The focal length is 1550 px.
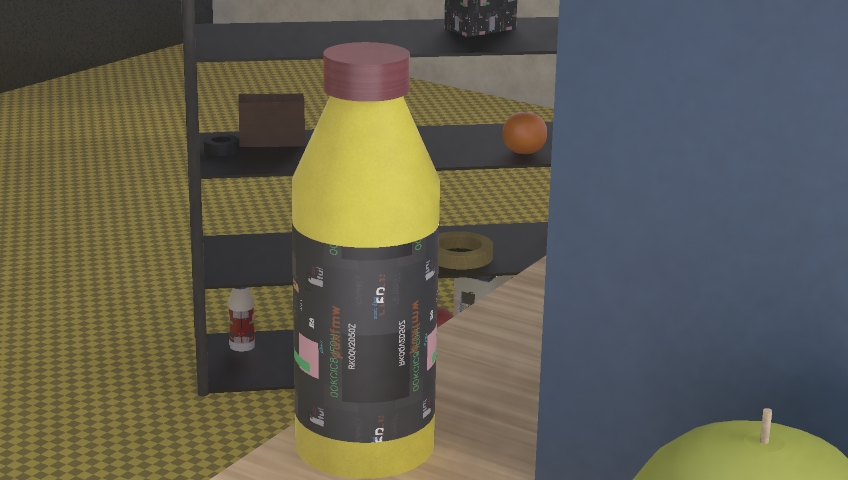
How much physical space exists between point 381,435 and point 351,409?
0.050 ft

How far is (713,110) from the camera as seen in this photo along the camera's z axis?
19.26 inches

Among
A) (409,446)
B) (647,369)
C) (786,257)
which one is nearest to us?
(786,257)

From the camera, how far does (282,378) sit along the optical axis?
8.589ft

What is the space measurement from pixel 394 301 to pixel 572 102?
0.313 ft

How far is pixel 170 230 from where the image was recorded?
3.256 meters

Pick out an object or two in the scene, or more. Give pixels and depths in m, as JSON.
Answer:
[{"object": "bottle", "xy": [365, 273], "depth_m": 0.537}]

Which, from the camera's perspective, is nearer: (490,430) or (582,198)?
(582,198)

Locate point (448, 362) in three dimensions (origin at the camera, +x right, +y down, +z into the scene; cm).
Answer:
(1.0, 5.2, 65.8)

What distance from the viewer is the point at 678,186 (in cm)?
50.3

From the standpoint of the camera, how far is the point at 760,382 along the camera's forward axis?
51.2cm

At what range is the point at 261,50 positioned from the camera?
241.6 centimetres

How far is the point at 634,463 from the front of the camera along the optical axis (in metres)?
0.545

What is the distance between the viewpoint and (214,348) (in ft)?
8.927

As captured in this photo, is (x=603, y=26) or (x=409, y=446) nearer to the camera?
(x=603, y=26)

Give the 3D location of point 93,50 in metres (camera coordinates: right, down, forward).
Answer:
(-0.940, -0.539, 4.404)

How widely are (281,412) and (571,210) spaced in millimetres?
2033

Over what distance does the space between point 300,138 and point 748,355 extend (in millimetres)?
2095
